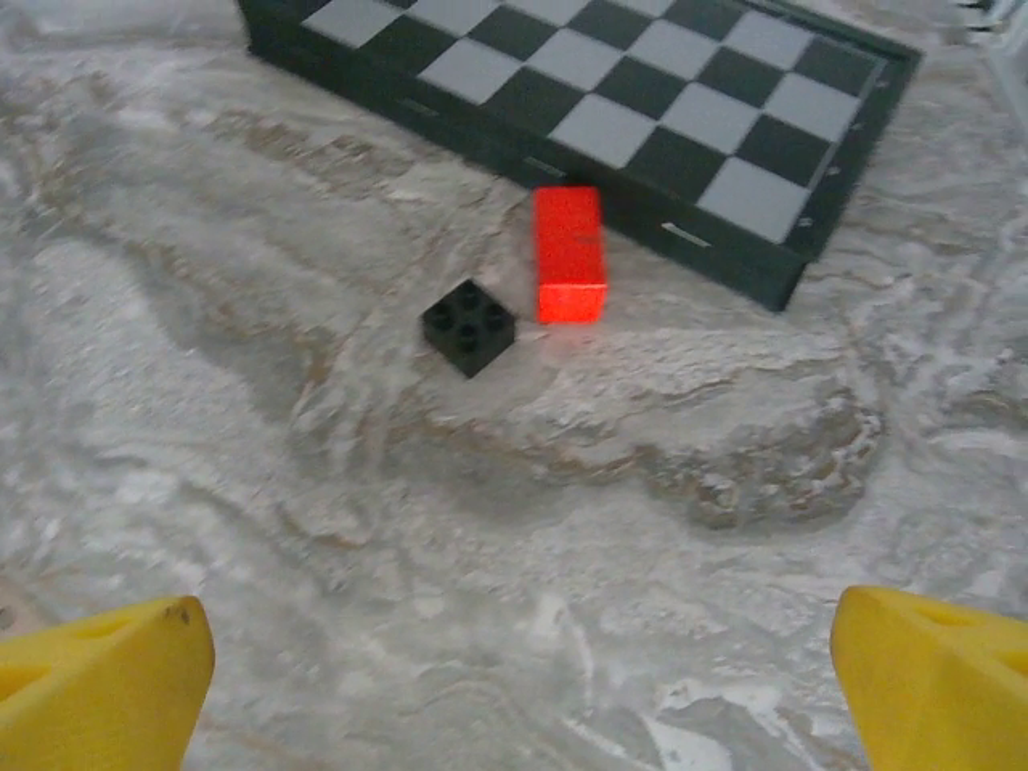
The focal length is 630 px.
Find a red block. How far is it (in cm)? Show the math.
Pixel: (569, 251)
Edges: (568, 186), (572, 324)
Size in the image = √((572 - 568)² + (324 - 186)²) = 138 px
Physical size ≈ 6.7 cm
Distance = focal length × physical size / size in the image = 630 × 6.7 / 138 = 30.6 cm
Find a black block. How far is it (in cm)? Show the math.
Pixel: (468, 326)
Edges: (440, 299), (497, 355)
Size in the image = √((497 - 440)² + (355 - 299)²) = 80 px
Physical size ≈ 3.6 cm
Distance = focal length × physical size / size in the image = 630 × 3.6 / 80 = 28.4 cm
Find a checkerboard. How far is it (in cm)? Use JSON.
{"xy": [644, 113], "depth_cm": 31.5}
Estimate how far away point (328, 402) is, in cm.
27.6
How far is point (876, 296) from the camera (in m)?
0.32
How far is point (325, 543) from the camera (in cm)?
24.7
